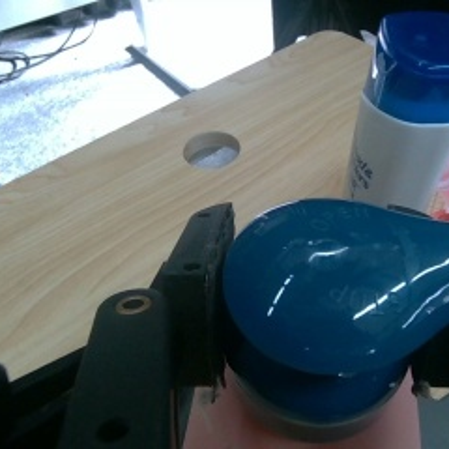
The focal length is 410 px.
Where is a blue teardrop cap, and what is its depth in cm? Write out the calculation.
Location: (352, 275)
Opposite edges: (375, 206), (375, 367)
Size in the image = 367 - 206 = 161 px
Real size ≈ 3.0 cm
Distance = focal length * real size / size in the image = 410 * 3.0 / 161 = 7.6 cm
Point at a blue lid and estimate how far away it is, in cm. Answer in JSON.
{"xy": [429, 60], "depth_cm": 12.6}
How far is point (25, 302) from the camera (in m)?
0.263
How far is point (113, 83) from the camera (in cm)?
152.4
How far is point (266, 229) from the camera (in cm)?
7.8
